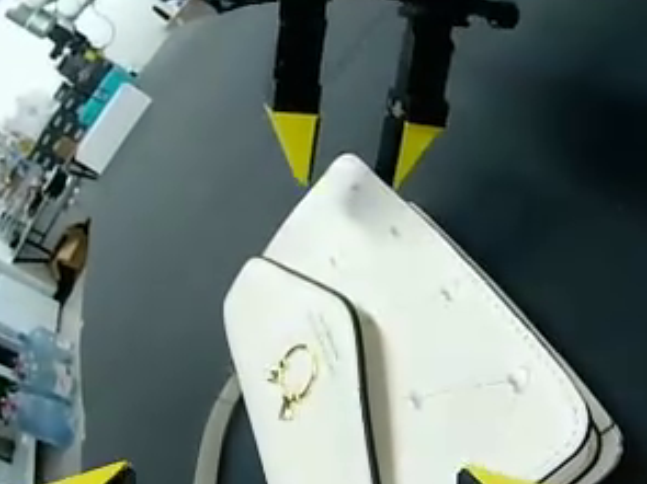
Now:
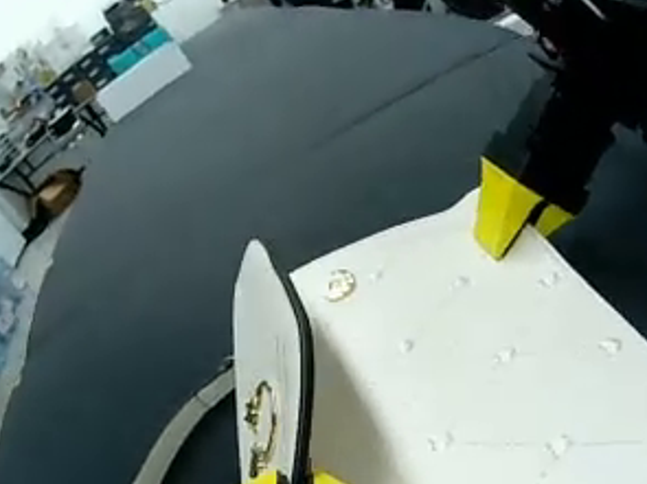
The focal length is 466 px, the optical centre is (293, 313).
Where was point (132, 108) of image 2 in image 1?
[113, 153]
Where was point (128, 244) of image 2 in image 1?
[142, 286]
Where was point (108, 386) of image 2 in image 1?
[156, 412]
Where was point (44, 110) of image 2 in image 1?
[35, 177]
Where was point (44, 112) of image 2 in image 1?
[35, 179]
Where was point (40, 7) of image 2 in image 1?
out of view
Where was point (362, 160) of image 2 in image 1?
hidden
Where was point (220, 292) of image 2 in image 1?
[221, 307]
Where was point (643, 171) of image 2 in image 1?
[538, 85]
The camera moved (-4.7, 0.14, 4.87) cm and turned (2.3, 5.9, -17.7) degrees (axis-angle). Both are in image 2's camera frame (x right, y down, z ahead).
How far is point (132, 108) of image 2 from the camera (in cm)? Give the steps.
In image 1: (113, 153)
Lens distortion: too large to triangulate
Estimated depth ≈ 130.9 cm
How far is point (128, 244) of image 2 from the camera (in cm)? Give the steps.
In image 1: (142, 286)
Lens distortion: too large to triangulate
Estimated depth ≈ 51.7 cm
